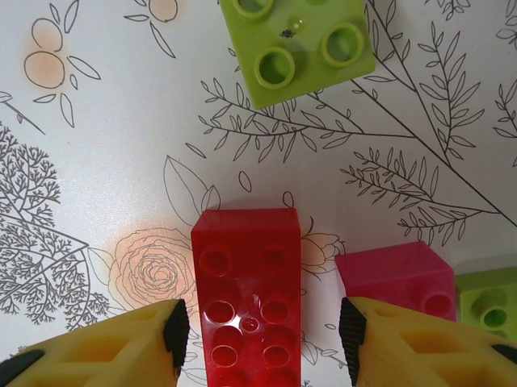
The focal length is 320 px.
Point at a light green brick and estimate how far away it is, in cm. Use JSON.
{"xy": [302, 43], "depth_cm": 7.4}
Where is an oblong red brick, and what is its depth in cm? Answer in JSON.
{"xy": [250, 298], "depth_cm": 9.4}
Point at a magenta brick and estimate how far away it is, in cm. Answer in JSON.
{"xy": [396, 275], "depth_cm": 9.3}
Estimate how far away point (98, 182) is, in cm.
10.7
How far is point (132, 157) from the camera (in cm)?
10.4
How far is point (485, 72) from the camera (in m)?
0.093
